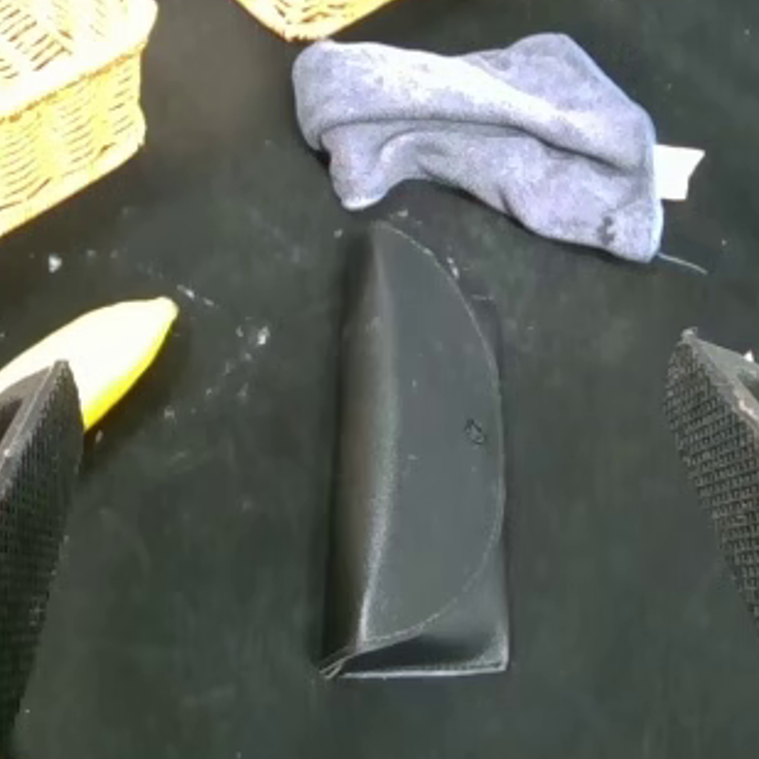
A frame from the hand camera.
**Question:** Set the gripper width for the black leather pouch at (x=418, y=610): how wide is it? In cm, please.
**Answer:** 6.2 centimeters

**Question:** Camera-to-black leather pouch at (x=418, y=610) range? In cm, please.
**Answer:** 26.2 centimeters

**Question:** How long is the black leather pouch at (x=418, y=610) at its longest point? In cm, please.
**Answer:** 16.9 centimeters

